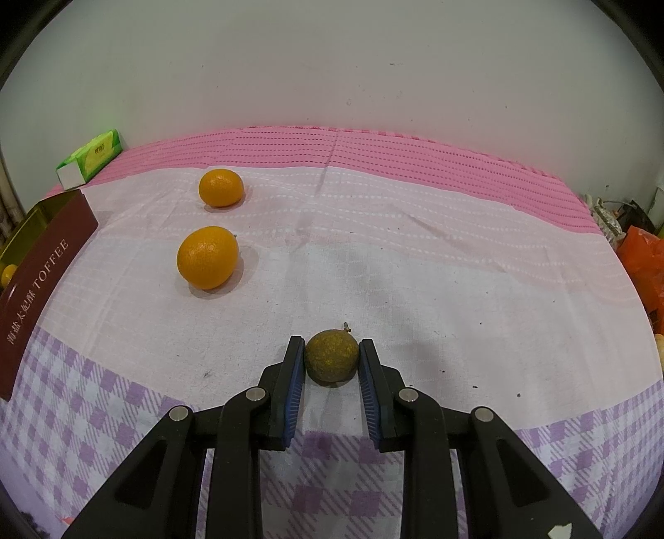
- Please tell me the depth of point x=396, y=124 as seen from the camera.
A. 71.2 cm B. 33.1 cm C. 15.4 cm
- B
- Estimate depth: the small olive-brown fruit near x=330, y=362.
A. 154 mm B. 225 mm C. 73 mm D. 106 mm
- D
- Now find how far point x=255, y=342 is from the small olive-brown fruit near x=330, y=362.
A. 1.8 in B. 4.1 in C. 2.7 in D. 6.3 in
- A
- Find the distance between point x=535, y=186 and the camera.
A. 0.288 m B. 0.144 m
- A
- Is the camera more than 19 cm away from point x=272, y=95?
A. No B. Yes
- B
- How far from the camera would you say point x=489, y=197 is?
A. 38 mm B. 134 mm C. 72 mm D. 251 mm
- D
